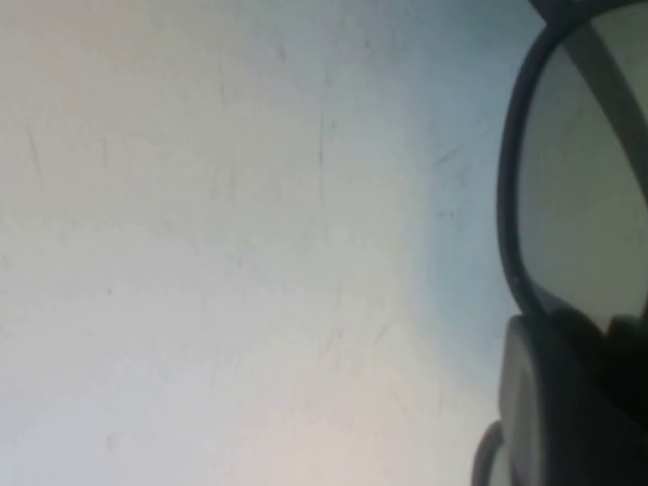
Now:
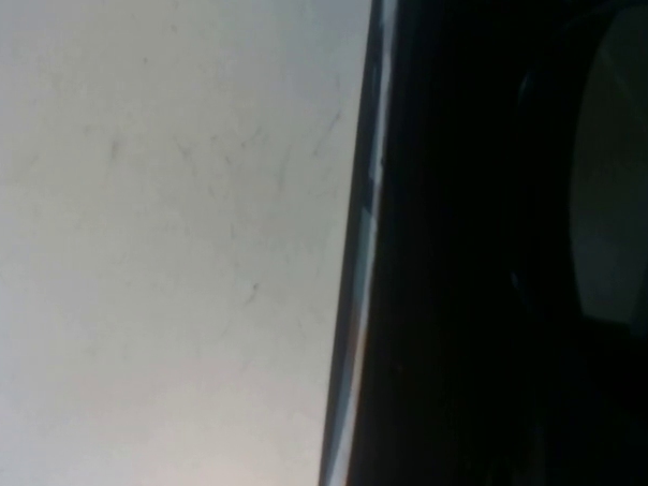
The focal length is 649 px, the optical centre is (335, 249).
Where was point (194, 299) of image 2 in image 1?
out of view
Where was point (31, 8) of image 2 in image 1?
out of view
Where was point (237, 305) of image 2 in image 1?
out of view
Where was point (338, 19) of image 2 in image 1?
out of view
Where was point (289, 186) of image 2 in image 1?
out of view
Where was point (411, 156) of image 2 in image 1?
out of view
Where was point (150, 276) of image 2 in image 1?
out of view
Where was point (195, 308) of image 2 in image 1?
out of view
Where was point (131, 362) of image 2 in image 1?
out of view
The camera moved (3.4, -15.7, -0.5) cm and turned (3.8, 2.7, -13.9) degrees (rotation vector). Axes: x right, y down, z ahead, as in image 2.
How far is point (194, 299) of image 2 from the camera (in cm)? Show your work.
Same point in image 1: out of view, so can't triangulate
Estimated depth ~ 16.9 cm
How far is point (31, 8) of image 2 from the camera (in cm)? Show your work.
Same point in image 1: out of view, so can't triangulate
Estimated depth ~ 15.6 cm
